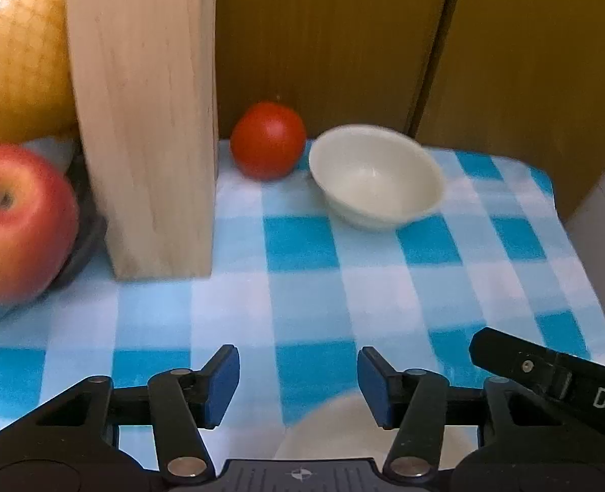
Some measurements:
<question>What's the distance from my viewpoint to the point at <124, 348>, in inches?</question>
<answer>9 inches</answer>
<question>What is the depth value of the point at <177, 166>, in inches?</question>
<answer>8 inches</answer>
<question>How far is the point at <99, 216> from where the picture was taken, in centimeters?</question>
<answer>20 centimeters</answer>
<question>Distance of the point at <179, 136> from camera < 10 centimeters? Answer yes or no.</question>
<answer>no</answer>
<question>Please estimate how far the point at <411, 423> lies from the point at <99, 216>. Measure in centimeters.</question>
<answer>20 centimeters</answer>
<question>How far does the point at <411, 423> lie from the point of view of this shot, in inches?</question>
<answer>3 inches</answer>
